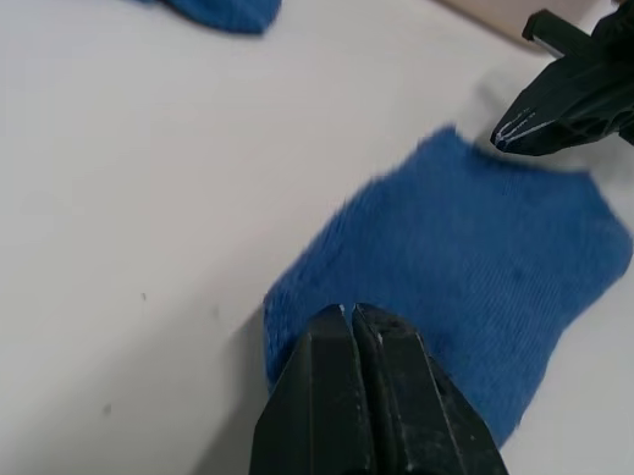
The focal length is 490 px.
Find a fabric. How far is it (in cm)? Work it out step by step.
Location: (486, 249)
Opposite edges: (336, 215), (546, 362)
Size in pixels = √((546 − 336)² + (362 − 215)²) = 256 px
Actual size ≈ 7.0 cm
Depth = focal length × actual size / size in pixels = 490 × 7.0 / 256 = 13.4 cm
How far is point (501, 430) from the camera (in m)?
0.112
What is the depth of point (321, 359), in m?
0.071
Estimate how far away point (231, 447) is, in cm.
9.7
